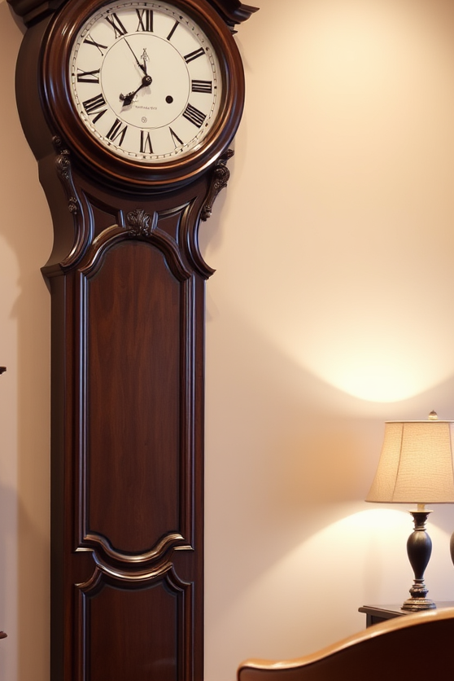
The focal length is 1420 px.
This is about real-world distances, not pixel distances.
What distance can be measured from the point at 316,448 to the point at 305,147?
113 centimetres

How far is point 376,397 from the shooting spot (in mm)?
5486

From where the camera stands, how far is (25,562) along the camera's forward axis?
15.9ft

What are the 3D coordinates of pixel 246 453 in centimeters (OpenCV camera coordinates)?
(7, 41, 523)

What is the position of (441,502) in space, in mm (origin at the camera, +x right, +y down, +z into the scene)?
(739, 558, 4926)

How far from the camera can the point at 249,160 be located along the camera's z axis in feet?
17.5

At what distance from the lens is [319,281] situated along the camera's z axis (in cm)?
542

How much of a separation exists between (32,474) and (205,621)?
2.80 feet

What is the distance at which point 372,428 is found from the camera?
5463 millimetres

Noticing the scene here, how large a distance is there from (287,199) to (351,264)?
0.36 meters

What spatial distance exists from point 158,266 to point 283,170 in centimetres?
69

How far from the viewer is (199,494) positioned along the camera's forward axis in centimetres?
501

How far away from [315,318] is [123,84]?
1136mm

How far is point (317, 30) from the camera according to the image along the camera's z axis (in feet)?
18.0

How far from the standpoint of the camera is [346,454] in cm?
540

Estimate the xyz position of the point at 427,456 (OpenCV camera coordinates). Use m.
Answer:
(0.70, 0.41, 5.01)

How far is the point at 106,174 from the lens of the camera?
16.1ft

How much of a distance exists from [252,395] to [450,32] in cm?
168
